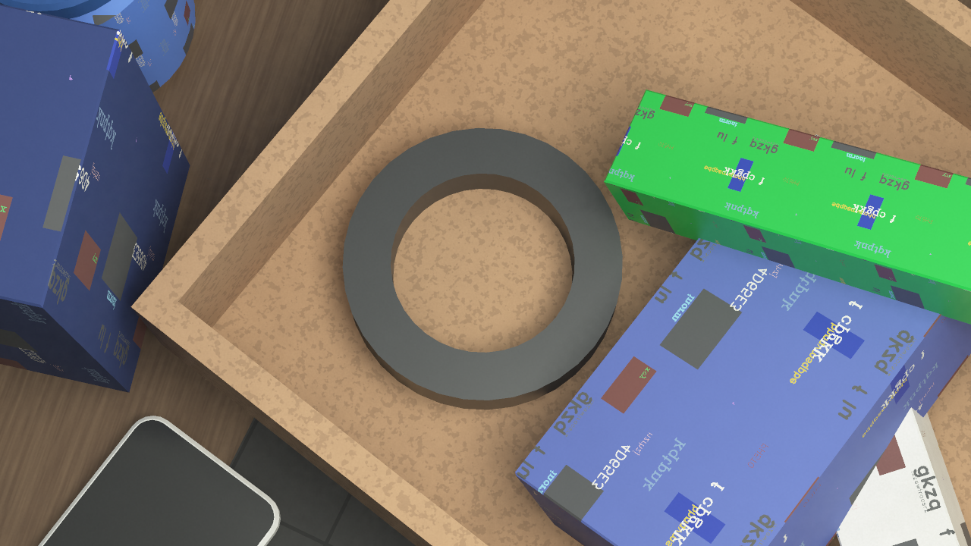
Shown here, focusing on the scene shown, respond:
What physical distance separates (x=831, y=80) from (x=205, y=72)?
0.272 metres

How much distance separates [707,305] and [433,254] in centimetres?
13.2

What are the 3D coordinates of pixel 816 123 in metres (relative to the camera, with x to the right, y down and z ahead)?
(0.143, -0.064, 0.871)

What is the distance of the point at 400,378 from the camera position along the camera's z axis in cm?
83.3

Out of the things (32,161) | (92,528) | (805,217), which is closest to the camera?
(32,161)

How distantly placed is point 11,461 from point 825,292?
342 millimetres

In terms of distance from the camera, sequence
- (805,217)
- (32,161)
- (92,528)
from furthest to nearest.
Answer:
(92,528)
(805,217)
(32,161)

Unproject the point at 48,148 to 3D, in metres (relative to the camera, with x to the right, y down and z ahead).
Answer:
(-0.150, -0.043, 0.693)

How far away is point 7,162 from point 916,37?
372mm

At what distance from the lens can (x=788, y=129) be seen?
2.518 feet

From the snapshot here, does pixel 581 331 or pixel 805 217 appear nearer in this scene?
pixel 805 217

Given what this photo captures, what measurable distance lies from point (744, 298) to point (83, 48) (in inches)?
10.58

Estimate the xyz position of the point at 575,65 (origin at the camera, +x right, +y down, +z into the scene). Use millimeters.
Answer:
(39, -90, 877)

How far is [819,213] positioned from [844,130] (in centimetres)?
13.0

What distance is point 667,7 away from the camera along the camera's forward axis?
2.897 ft

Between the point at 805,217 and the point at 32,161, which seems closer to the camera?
the point at 32,161

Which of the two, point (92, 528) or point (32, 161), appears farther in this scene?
point (92, 528)

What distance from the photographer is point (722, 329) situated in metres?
0.780

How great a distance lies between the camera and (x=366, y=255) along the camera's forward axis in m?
0.833

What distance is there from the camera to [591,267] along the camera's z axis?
832 mm

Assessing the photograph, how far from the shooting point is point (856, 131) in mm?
870

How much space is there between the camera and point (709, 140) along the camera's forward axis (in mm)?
777

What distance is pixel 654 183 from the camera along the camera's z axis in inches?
30.61
